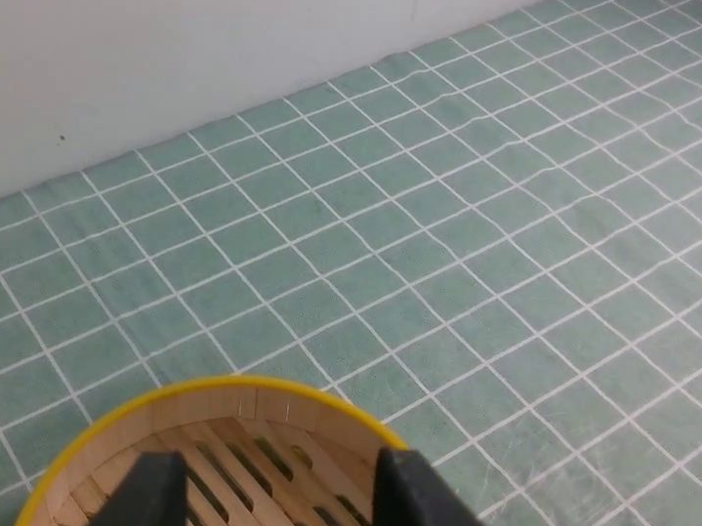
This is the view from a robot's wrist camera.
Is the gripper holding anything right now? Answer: No, its fingers are apart and nothing can be seen held between them.
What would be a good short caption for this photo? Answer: Slatted basket on a green grid surface
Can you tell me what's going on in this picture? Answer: A round, slatted basket with a yellow rim sits on a green surface with a white grid pattern, with two dark, blurry gripper fingers in front of it and a plain white surface behind.
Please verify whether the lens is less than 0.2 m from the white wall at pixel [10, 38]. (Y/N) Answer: N
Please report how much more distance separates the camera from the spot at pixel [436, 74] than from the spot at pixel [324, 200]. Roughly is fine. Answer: ~0.13 m
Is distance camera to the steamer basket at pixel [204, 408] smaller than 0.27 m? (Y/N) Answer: N
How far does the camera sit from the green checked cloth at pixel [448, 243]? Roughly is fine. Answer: ~0.67 m
